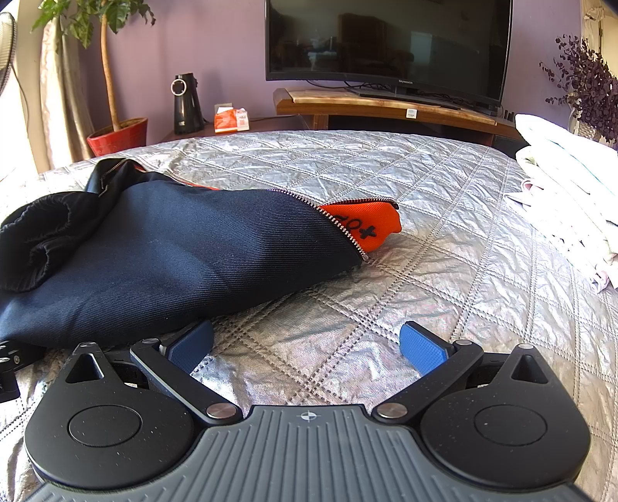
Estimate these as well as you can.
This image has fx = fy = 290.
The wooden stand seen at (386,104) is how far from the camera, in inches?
Roughly 33.6 inches.
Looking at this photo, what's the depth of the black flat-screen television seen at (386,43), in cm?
Roughly 82.8 centimetres.
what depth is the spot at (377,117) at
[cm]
88.1 centimetres.
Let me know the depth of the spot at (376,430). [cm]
Depth: 5.1 centimetres.
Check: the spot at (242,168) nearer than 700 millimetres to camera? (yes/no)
Yes
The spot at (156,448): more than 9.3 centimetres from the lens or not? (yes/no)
No
